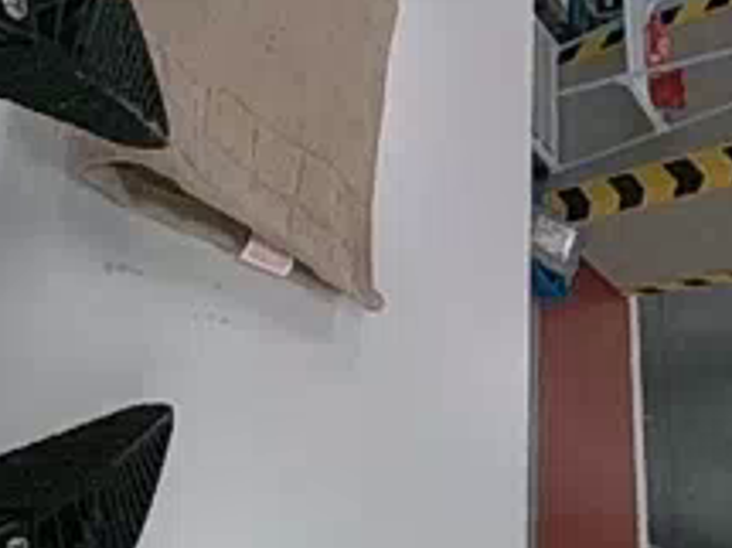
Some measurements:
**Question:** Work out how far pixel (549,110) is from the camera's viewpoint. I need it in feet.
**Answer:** Approximately 8.3 ft

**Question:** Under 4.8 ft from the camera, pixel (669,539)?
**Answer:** No

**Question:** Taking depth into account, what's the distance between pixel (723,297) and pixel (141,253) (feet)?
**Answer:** Approximately 16.2 ft

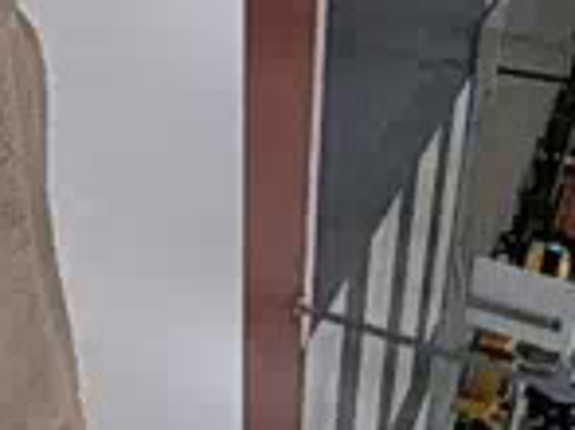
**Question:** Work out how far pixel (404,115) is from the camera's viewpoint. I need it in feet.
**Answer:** Approximately 15.9 ft

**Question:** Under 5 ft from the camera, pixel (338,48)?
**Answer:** No

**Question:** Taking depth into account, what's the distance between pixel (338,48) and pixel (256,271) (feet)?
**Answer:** Approximately 3.3 ft

